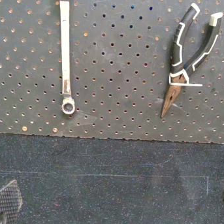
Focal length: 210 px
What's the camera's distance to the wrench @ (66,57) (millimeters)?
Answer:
I'd estimate 314 millimeters.
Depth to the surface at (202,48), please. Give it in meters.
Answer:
It's roughly 0.306 meters from the lens.
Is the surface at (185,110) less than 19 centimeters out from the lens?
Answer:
nope
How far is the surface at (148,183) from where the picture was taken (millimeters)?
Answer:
The depth is 291 millimeters.
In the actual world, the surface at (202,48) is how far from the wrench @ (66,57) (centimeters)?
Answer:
20.1 centimeters or so.
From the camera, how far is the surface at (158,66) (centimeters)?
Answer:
I'd estimate 32.2 centimeters.
